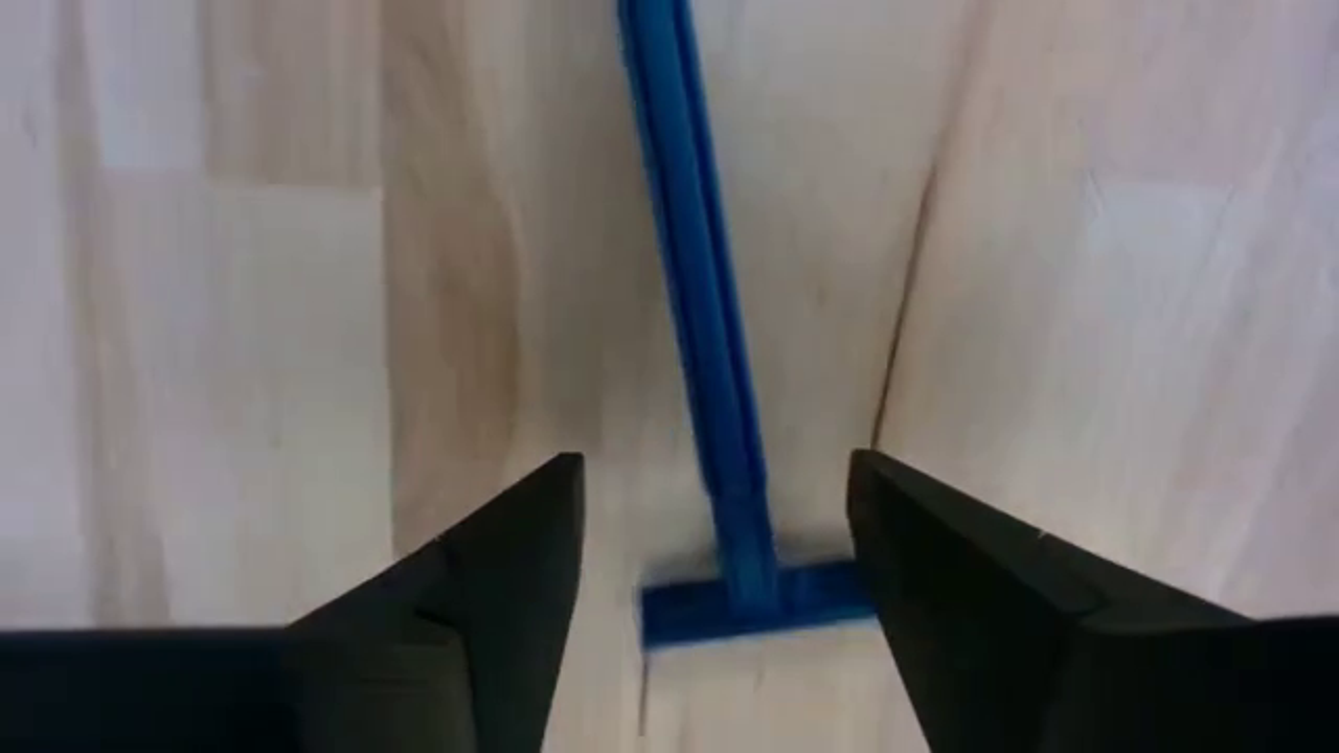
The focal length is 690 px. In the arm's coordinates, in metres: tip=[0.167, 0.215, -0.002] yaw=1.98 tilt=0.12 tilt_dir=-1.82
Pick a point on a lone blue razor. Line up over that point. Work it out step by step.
Lone blue razor: pixel (701, 358)
Where the gripper would land: (732, 493)
Error right in the picture ≈ -0.005 m
Error up in the picture ≈ 0.023 m
Picture right, in the arm's axes = (cos(yaw), sin(yaw)) = (cos(1.98), sin(1.98)) = (-0.398, 0.917)
Picture up, in the arm's axes = (-sin(yaw), cos(yaw)) = (-0.917, -0.398)
Move = error right × picture right + error up × picture up = -0.005 × (-0.398, 0.917) + 0.023 × (-0.917, -0.398) = (-0.019, -0.014) m
New position = tip + move = (0.167, 0.215) + (-0.019, -0.014) = (0.148, 0.201) m
Distance to move = √((-0.019)² + (-0.014)²) = 0.024 m
Already lined up (within 0.02 m)? 0.024 ≥ 0.02, so no
